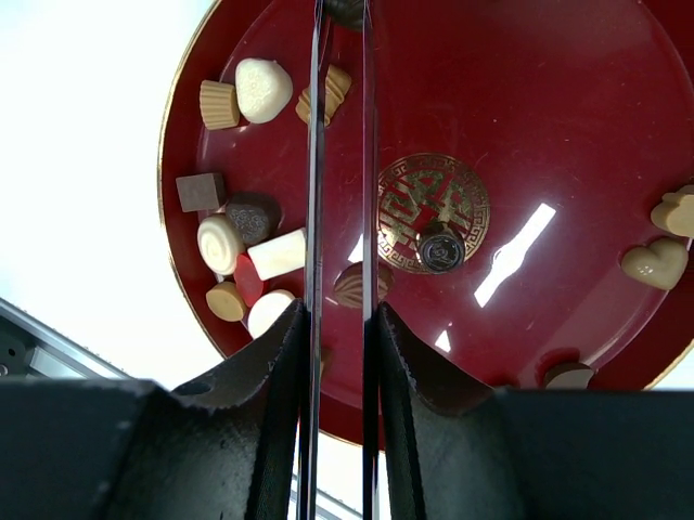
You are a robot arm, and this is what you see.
The left/right gap between the gripper fingers and the plate at pixel (522, 107) measures 9 cm to the right.
For the fingertips to be even with the plate at pixel (522, 107), the arm must advance 12 cm.
Lining my fingers up with the gold emblem at pixel (433, 212) takes a sideways move of 5 cm to the right.
